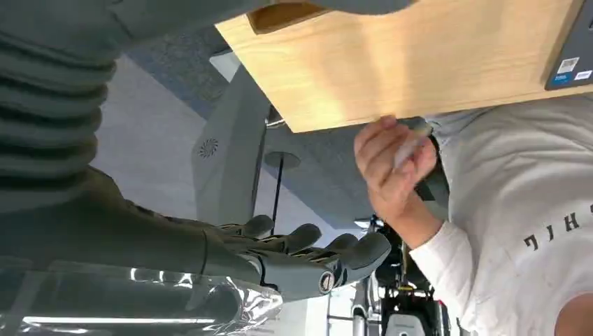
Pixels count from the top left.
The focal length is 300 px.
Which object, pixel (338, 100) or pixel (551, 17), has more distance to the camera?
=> Pixel (338, 100).
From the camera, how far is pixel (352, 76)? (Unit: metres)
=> 0.452 m.
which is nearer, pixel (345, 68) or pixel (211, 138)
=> Pixel (345, 68).
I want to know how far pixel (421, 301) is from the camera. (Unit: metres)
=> 1.692 m.
